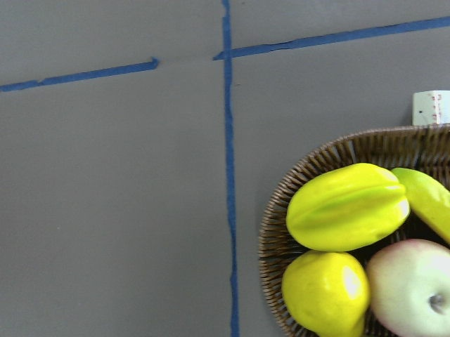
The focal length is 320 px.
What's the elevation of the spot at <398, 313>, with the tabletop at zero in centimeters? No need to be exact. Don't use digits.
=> eight centimetres
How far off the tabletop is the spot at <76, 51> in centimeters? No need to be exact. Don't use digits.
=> zero centimetres
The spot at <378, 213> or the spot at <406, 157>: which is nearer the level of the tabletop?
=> the spot at <406, 157>
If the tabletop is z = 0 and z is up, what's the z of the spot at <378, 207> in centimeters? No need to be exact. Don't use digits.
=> seven centimetres
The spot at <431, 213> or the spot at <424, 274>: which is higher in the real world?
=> the spot at <424, 274>
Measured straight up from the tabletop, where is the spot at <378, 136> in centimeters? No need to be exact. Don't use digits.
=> four centimetres
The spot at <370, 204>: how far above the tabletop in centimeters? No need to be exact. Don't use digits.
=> seven centimetres
